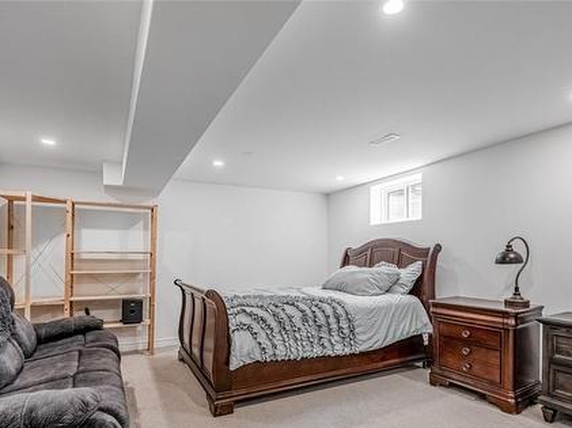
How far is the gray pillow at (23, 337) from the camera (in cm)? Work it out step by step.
Edge pixels: (13, 313), (34, 351)
Physical size ≈ 31.3 cm
Apparent size = sqrt((34 - 13)^2 + (351 - 313)^2) = 43 px
Focal length ≈ 350 px
Depth = focal length * physical size / apparent size = 350 * 31.3 / 43 = 254.8 cm
